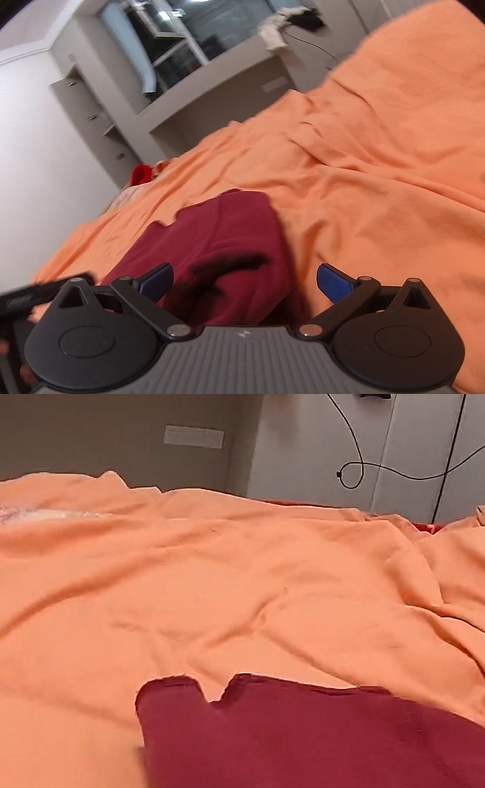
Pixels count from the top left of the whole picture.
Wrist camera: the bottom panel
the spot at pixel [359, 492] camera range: 1893 mm
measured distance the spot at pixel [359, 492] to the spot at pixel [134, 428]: 996 mm
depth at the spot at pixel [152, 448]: 2228 mm
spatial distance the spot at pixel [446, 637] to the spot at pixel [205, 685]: 232 mm
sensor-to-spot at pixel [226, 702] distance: 316 mm
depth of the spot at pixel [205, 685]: 371 mm
